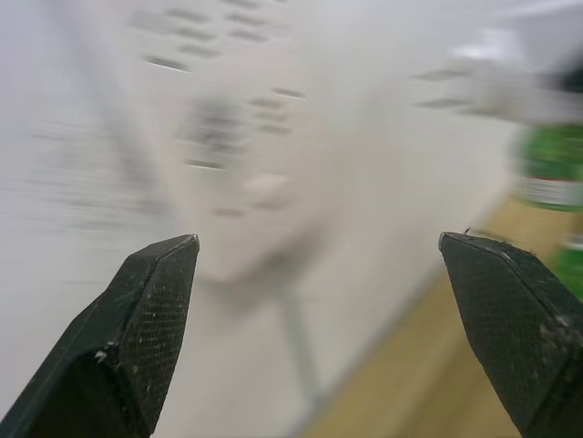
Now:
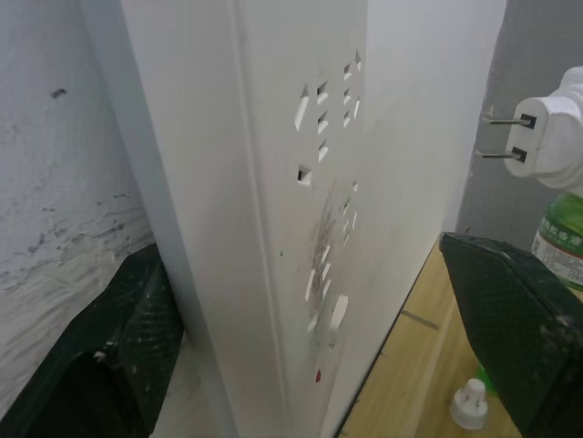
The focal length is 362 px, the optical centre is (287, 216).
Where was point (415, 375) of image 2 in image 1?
hidden
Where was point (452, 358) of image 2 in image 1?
hidden
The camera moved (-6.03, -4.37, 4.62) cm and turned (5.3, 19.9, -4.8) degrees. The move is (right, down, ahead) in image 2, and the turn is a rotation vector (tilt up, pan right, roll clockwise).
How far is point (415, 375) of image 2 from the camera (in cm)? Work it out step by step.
Match in image 1: hidden, so can't triangulate
Depth by eye: about 35.5 cm
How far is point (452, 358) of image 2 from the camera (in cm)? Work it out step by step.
Match in image 1: hidden, so can't triangulate
Depth by eye: about 36.9 cm
